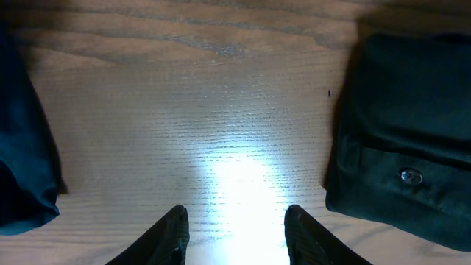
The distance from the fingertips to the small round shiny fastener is 15.3 cm.
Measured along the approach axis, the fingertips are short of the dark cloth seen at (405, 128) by 8.5 cm.
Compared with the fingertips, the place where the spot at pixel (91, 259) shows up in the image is lower.
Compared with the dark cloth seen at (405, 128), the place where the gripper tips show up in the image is lower.
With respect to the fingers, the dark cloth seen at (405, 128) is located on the right.
